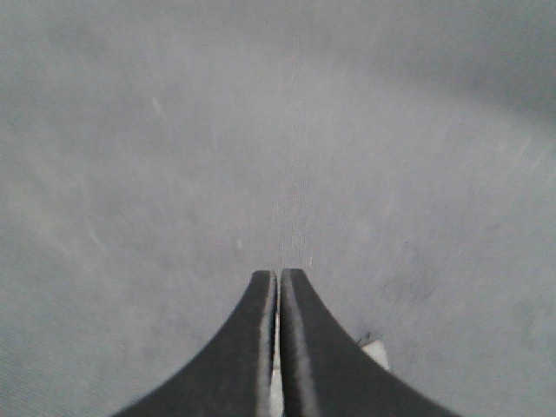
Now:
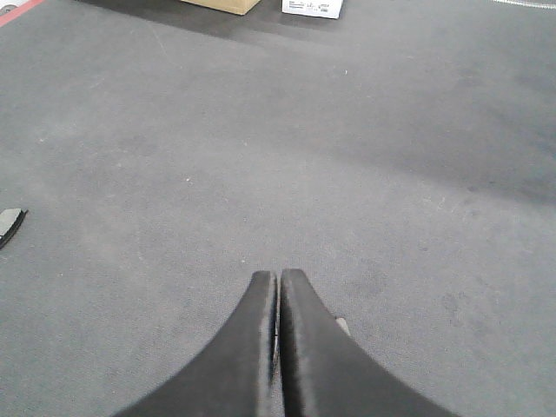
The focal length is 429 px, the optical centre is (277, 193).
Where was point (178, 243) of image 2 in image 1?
[146, 213]
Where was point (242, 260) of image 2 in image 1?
[238, 242]
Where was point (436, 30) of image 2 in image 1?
out of view
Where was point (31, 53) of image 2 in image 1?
out of view
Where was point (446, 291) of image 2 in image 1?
[521, 294]
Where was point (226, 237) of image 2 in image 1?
[214, 204]
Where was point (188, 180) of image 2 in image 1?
[157, 106]
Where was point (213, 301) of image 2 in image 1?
[197, 306]
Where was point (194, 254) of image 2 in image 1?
[169, 232]
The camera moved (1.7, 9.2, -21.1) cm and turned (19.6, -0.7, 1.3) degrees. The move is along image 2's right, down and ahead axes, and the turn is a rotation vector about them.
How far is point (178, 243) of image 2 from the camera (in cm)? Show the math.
Match in image 1: (146, 213)
Lens distortion: small
Without the rotation = (146, 213) rotated by (-19.6, 0.7, -1.3) degrees = (144, 372)
Shift in y = 372 - 243 = 129 px
Pixels from centre = 372 - 193 = 179 px
Depth = (focal length × move down - pixels from centre × move ahead) / shift = (429 × 9.2 - 179 × (-21.1)) / 129 = (3946.8 - (-3776.9)) / 129 = 7723.7 / 129 = 59.9 cm
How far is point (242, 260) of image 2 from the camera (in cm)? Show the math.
Match in image 1: (238, 242)
Lens distortion: small
Without the rotation = (238, 242) rotated by (-19.6, 0.7, -1.3) degrees = (242, 404)
Shift in y = 404 - 260 = 144 px
Pixels from centre = 404 - 193 = 211 px
Depth = (focal length × move down - pixels from centre × move ahead) / shift = (429 × 9.2 - 211 × (-21.1)) / 144 = (3946.8 - (-4452.1)) / 144 = 8398.9 / 144 = 58.3 cm
